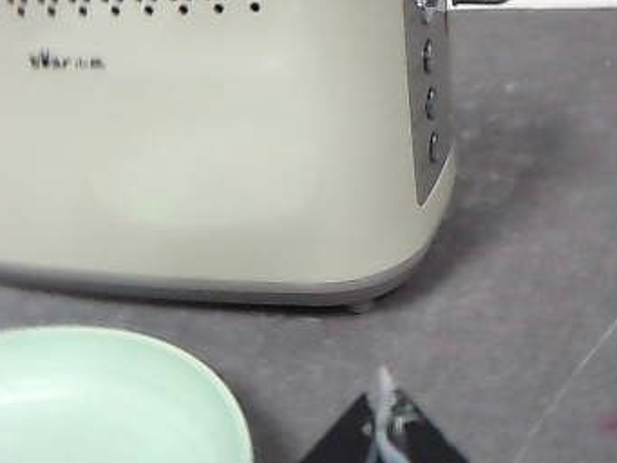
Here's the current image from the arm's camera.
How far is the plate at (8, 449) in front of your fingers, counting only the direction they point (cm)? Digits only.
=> 14.5
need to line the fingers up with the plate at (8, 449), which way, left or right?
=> left
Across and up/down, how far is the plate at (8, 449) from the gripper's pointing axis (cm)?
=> left 14.0, down 10.6
